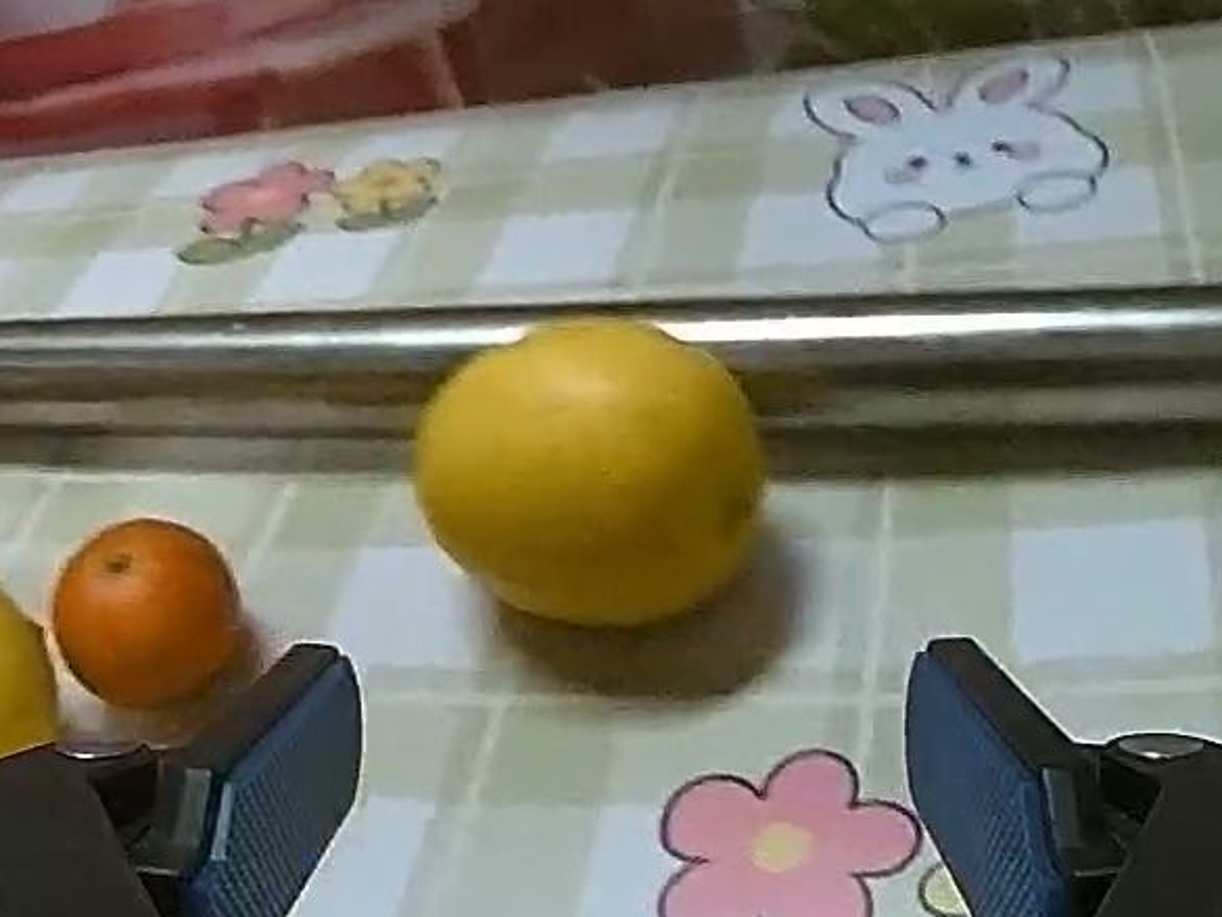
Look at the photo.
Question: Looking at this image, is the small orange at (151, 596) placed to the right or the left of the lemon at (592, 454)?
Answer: left

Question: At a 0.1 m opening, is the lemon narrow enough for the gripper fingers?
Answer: yes

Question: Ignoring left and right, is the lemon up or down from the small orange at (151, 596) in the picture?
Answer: up

